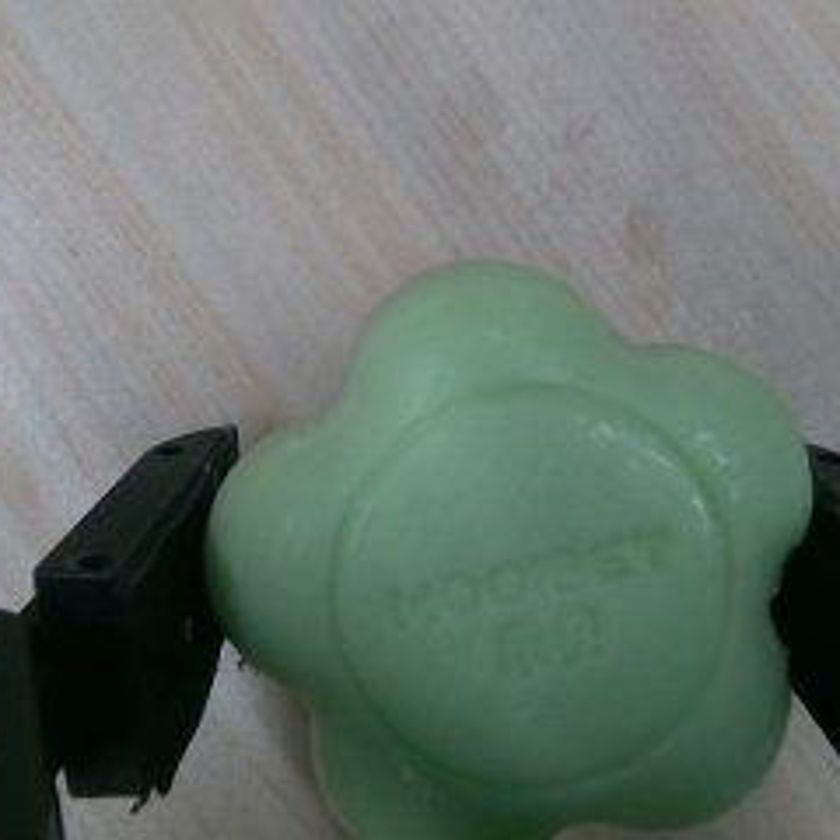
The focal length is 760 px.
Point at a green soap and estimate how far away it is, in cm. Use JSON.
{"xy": [502, 540], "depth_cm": 6.1}
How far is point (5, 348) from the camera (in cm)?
10.5
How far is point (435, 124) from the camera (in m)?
0.107
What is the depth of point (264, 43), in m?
0.106
